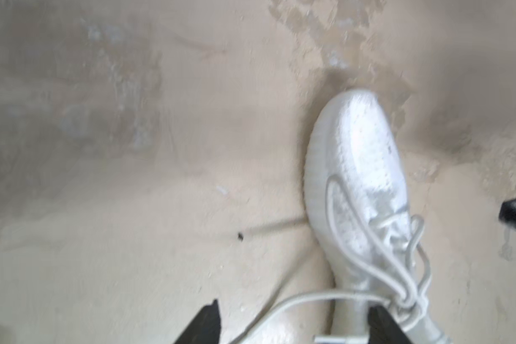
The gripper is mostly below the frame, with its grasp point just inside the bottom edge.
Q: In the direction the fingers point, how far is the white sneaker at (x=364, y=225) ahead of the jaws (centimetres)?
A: 9.0 cm or so.
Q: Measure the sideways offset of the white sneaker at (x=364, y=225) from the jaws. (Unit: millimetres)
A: 50 mm to the right, roughly.
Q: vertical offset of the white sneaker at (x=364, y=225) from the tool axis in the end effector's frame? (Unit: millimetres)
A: Shift 35 mm down.
